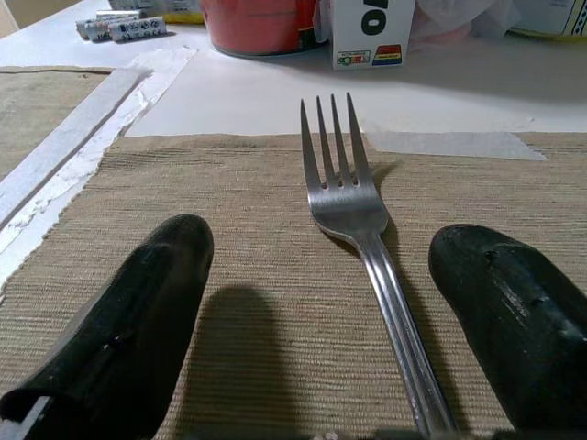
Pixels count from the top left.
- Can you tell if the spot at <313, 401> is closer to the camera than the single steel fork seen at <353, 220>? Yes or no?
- Yes
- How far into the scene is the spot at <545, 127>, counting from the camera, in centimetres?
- 16.7 centimetres
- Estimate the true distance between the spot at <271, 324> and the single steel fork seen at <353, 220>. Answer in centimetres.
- 4.6 centimetres
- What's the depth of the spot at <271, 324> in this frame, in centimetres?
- 9.9 centimetres
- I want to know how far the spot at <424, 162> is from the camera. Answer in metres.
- 0.151 metres
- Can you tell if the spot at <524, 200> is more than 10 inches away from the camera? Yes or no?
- No
